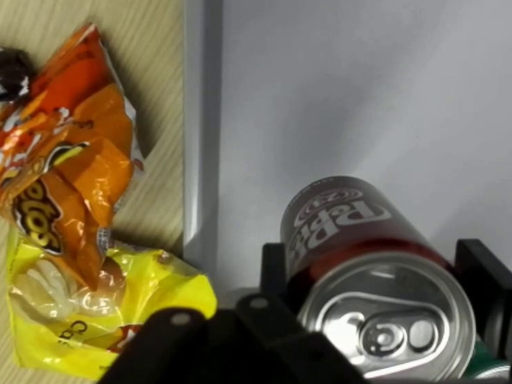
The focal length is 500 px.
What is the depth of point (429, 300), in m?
0.142
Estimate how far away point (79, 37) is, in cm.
27.3
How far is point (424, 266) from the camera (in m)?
0.140
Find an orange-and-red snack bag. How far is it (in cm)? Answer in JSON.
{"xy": [55, 158], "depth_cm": 24.0}
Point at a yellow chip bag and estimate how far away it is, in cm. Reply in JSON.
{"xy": [76, 323], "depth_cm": 31.1}
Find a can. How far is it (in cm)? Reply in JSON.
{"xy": [378, 295], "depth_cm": 14.2}
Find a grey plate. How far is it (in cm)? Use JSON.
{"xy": [491, 92], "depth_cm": 30.3}
